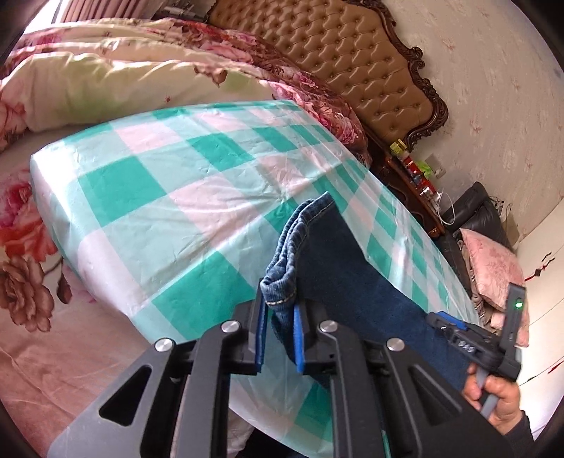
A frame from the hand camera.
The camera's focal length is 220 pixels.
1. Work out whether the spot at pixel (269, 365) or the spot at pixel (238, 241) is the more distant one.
The spot at pixel (238, 241), by depth.
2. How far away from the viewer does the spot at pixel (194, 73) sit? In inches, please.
The depth is 12.1 inches.
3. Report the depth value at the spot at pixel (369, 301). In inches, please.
Looks like 7.7 inches.
